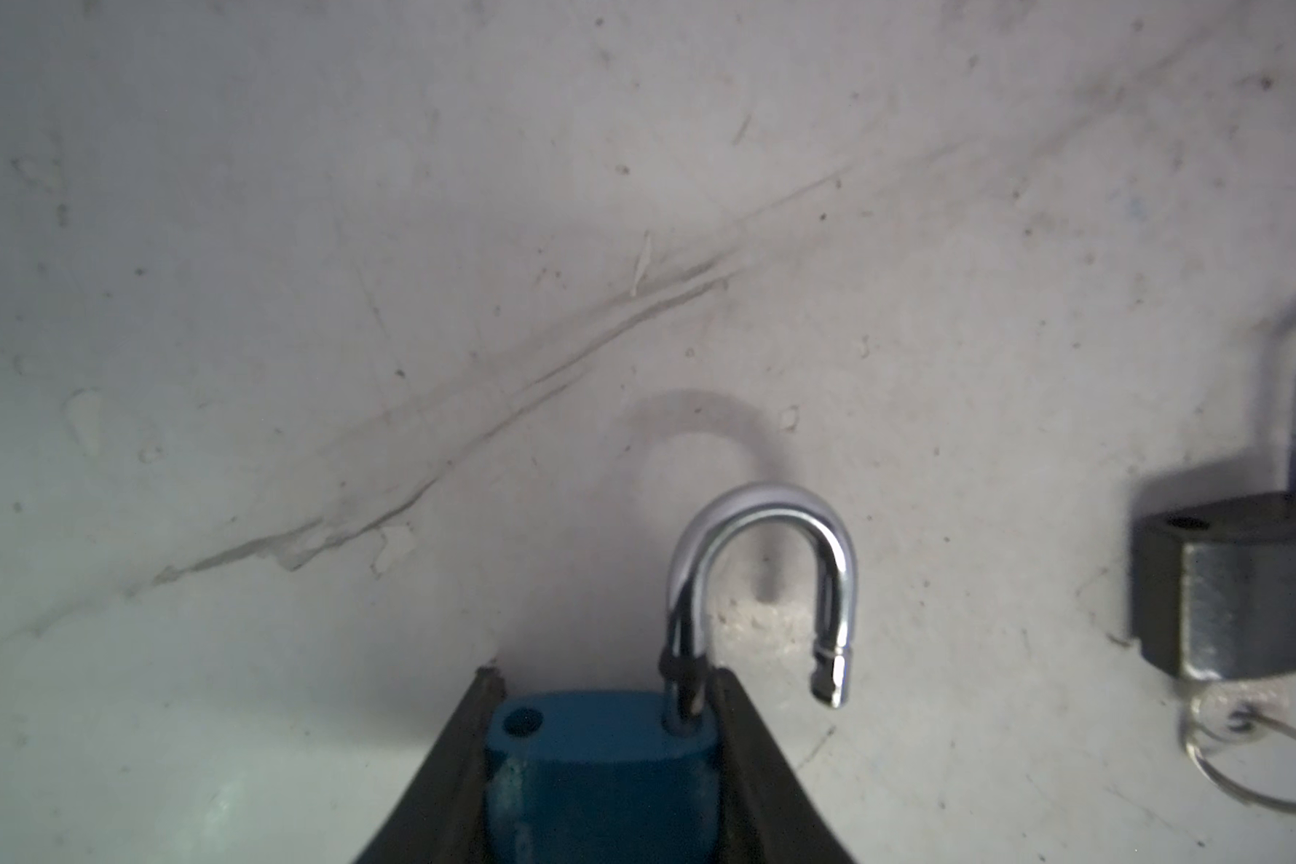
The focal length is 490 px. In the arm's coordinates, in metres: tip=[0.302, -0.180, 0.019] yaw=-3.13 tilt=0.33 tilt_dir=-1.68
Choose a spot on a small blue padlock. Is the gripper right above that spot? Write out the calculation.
Small blue padlock: pixel (603, 789)
Spot straight below the gripper: (604, 705)
Offset right in the image ≈ -0.001 m
Offset up in the image ≈ 0.005 m (measured parallel to the ground, though from here the point appears below the landing spot)
Image right, in the arm's axes = (cos(yaw), sin(yaw)) = (cos(-3.13), sin(-3.13)) = (-1.000, -0.012)
Image up, in the arm's axes = (-sin(yaw), cos(yaw)) = (0.012, -1.000)
Move = offset right * image right + offset up * image up = -0.001 * (-1.000, -0.012) + 0.005 * (0.012, -1.000) = (0.001, -0.005) m
Goal = tip + move = (0.302, -0.180) + (0.001, -0.005) = (0.303, -0.185) m
Length of the move = sqrt(0.001^2 + (-0.005)^2) = 0.005 m
Lined up (within 0.02 m)? 0.005 < 0.02, so yes
